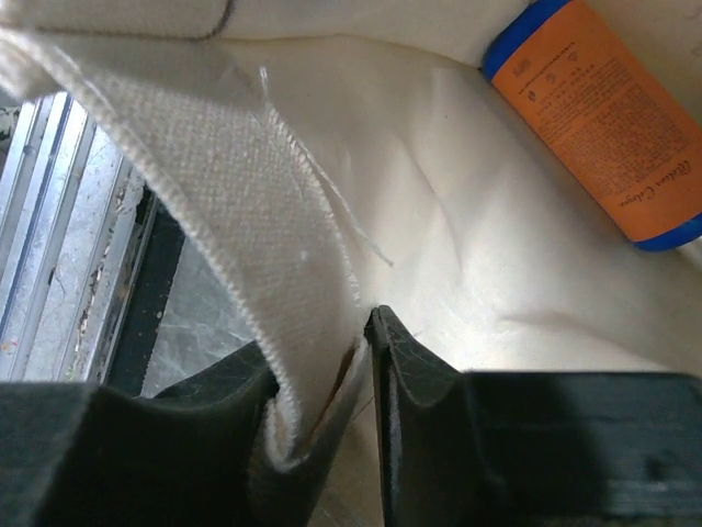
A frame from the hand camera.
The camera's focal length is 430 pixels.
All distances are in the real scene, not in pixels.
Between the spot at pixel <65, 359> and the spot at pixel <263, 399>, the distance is 25.8 cm.
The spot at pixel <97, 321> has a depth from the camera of 27.0 cm.
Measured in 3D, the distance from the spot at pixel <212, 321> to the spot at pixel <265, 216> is 21.1 cm.
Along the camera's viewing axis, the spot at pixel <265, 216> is 7.5 cm out.
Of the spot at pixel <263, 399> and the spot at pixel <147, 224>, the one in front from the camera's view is the spot at pixel <263, 399>.
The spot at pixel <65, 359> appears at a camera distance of 27.0 cm.
